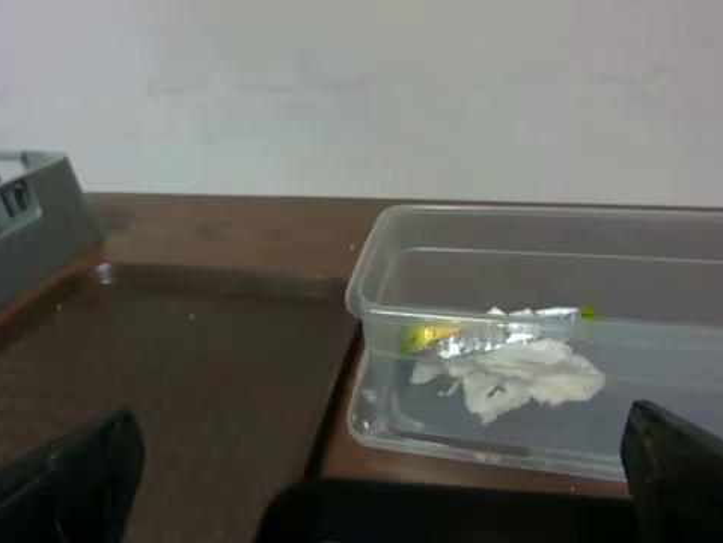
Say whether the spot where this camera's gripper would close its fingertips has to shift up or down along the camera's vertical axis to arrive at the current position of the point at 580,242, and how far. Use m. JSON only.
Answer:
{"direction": "up", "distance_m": 0.054}

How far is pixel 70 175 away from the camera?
521mm

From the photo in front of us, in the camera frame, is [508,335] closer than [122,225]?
Yes

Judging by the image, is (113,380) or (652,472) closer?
(652,472)

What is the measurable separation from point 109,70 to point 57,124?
0.123m

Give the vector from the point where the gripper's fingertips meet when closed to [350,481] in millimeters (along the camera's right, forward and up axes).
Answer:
(-7, 135, -65)

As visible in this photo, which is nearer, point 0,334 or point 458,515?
point 458,515

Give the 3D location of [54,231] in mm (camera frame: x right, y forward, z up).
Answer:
(-317, 509, 41)

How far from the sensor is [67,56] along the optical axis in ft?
1.972

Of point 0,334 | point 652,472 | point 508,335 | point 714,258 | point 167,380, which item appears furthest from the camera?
point 0,334

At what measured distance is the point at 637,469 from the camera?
0.085 metres

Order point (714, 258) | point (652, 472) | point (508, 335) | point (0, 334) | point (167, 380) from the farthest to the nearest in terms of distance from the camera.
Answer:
point (0, 334) > point (167, 380) > point (714, 258) > point (508, 335) > point (652, 472)

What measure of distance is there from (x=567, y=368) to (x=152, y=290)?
1.227 ft

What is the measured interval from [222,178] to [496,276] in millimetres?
426

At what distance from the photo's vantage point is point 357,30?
511mm

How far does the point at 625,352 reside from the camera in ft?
0.802

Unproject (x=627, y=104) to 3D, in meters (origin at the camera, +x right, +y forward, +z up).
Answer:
(0.271, 0.488, 0.170)

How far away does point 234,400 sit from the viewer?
0.337 metres

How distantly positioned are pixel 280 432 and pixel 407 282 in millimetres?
129

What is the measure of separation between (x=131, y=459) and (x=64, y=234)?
1.657 ft

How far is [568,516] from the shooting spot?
22.1 centimetres

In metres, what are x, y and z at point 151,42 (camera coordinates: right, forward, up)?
(-0.244, 0.568, 0.265)

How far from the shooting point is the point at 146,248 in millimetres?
542

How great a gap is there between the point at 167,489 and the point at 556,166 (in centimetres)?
48.0

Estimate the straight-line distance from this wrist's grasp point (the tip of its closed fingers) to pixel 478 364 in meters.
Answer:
0.196

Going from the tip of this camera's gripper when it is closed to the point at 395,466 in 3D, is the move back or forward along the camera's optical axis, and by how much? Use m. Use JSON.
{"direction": "forward", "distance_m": 0.186}

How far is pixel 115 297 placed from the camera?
460mm
